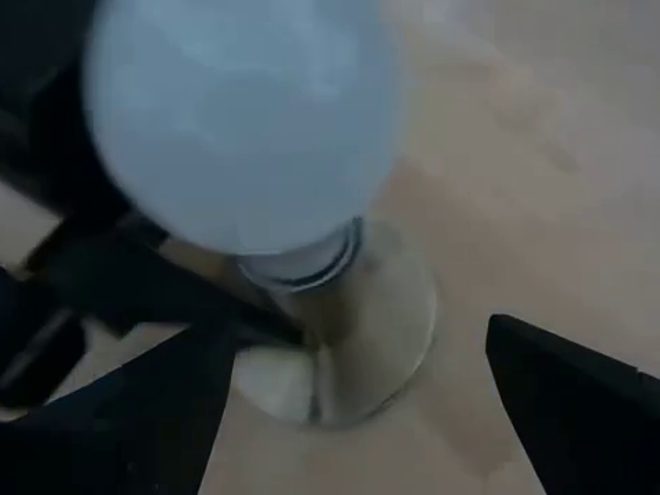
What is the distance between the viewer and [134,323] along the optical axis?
0.164 m

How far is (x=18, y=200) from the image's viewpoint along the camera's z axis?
27.9 cm

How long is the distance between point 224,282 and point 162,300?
73mm

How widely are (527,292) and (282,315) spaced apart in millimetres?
113

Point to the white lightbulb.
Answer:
[238,125]

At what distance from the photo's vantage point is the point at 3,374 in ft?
0.450

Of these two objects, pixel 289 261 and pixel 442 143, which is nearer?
pixel 289 261

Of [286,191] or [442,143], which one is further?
[442,143]

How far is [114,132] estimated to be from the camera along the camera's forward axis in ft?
0.280

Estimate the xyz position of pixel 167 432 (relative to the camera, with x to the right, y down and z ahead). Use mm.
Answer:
(-26, 29, 69)

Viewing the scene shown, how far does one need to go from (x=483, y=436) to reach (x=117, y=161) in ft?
0.564

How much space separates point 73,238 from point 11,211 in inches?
6.16

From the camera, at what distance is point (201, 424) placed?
0.083 meters

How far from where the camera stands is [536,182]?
22.7 cm

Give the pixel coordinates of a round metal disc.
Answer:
(389,323)

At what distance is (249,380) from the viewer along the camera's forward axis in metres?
0.211

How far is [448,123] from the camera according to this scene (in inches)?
9.95

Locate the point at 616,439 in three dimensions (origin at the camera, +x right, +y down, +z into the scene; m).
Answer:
(0.042, 0.028, 0.067)

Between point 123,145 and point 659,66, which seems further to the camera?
point 659,66
